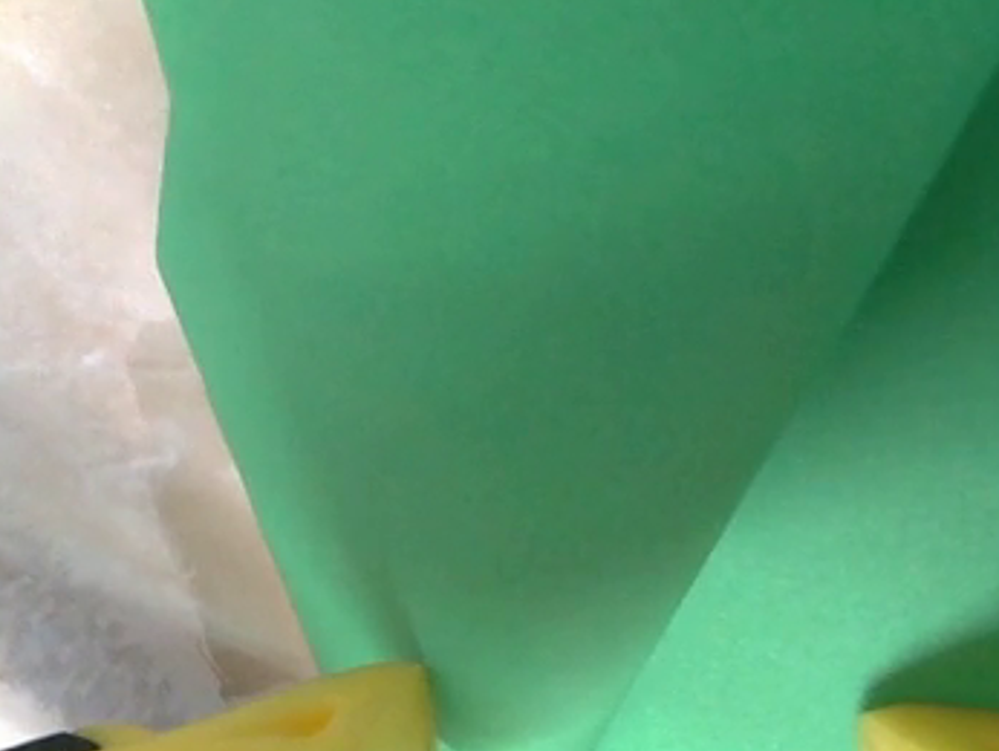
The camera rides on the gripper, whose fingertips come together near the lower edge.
- Specify the displacement of the fingertips to the green paper sheet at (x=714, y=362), resolved along the gripper's left-right, up-down and forward-back axes. Report lengths in inches. Digits only. Count right and down and forward as positive.
= 0.1, -1.5, -0.3
